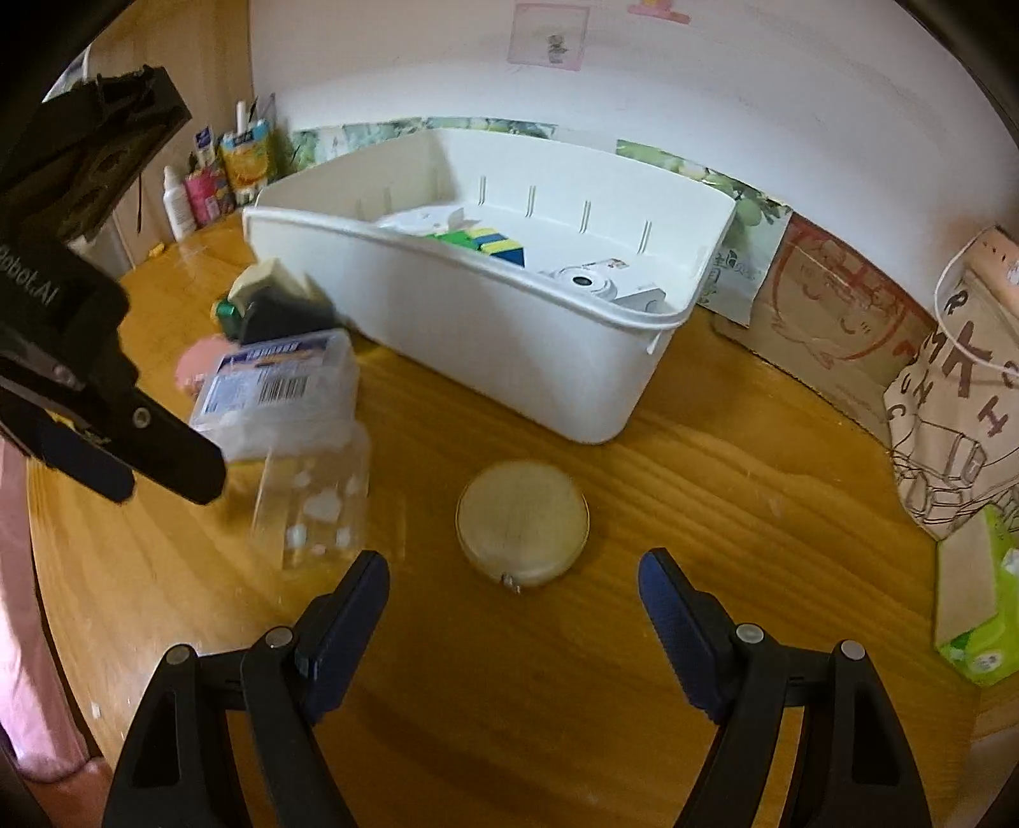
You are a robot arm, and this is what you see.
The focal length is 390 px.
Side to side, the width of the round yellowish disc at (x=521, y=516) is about 52 mm.
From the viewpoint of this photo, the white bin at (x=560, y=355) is 150 mm away.
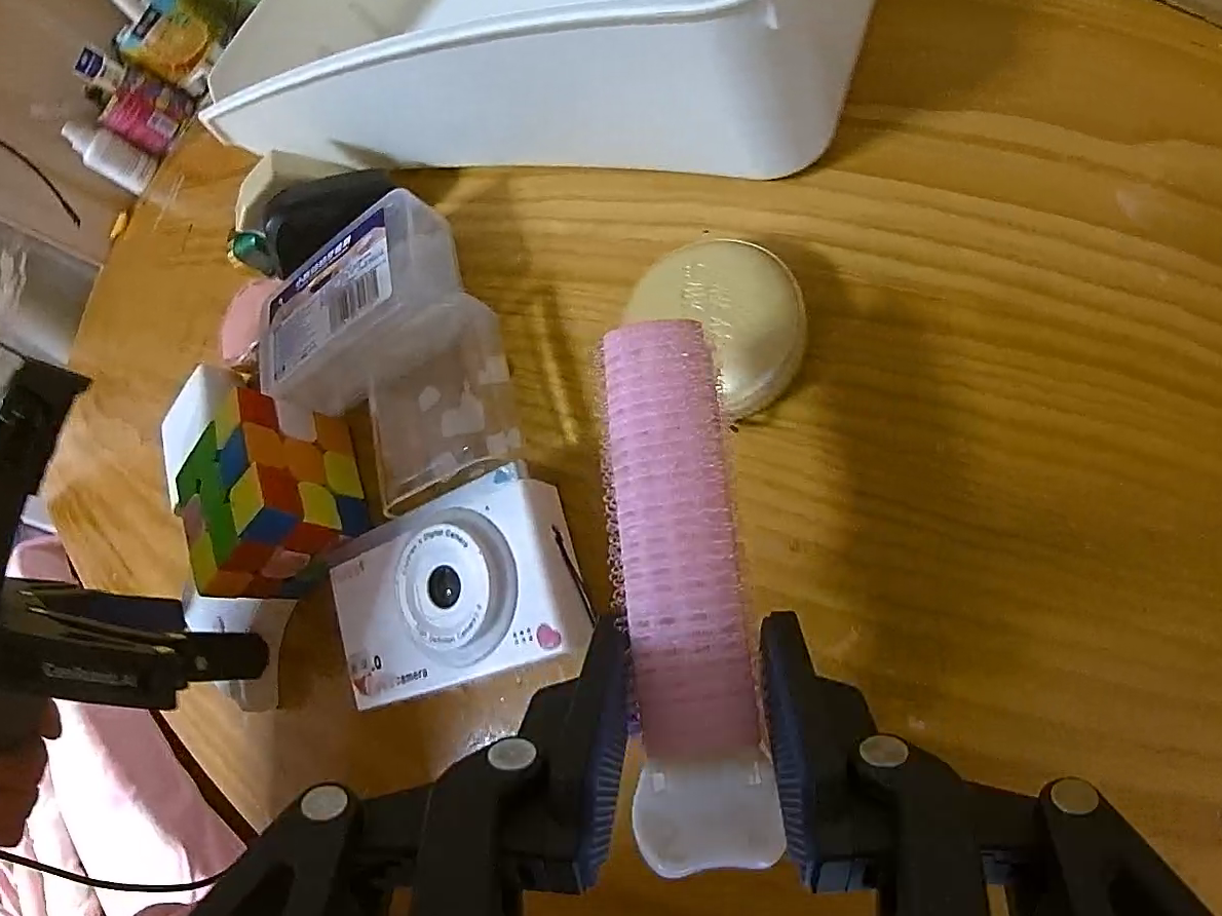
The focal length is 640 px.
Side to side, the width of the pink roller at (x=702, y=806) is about 20 mm.
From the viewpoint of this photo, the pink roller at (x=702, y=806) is 95 mm away.
